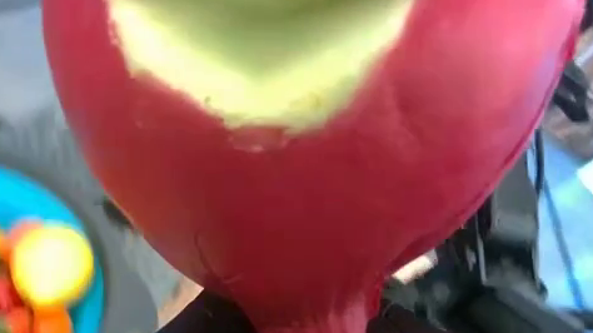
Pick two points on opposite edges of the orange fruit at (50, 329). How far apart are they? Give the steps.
Actual size ~ 1.8 cm
Opposite edges: (33, 329), (71, 329)
Size in pixels = 71 - 33 = 38 px
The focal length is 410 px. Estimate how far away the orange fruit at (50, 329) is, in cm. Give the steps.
Depth = focal length * actual size / size in pixels = 410 * 1.8 / 38 = 19.4 cm
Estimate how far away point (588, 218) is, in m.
3.165
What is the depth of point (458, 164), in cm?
6.2
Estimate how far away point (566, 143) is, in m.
3.898
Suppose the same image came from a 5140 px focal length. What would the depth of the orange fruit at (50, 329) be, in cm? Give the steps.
Depth = focal length * actual size / size in pixels = 5140 * 1.8 / 38 = 243.5 cm
